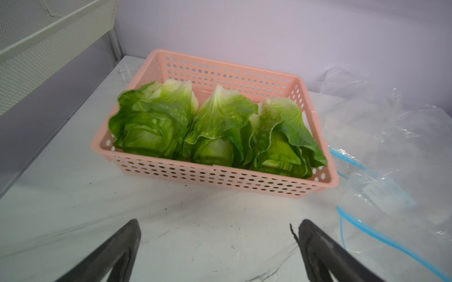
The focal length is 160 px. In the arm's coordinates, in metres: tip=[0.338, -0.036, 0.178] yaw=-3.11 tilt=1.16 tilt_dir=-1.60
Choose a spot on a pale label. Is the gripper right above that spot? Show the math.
Pale label: at (377, 193)
Spot straight below the gripper: (207, 257)
Error right in the picture ≈ 0.332 m
Error up in the picture ≈ 0.098 m
Picture right, in the arm's axes = (cos(yaw), sin(yaw)) = (cos(-3.11), sin(-3.11)) = (-1.000, -0.032)
Picture up, in the arm's axes = (-sin(yaw), cos(yaw)) = (0.032, -1.000)
Move = error right · picture right + error up · picture up = 0.332 · (-1.000, -0.032) + 0.098 · (0.032, -1.000) = (-0.329, -0.109) m
New position = tip + move = (0.338, -0.036) + (-0.329, -0.109) = (0.009, -0.145) m
Distance to move = √((-0.329)² + (-0.109)²) = 0.347 m
Lined up (within 0.02 m)? 0.347 ≥ 0.02, so no
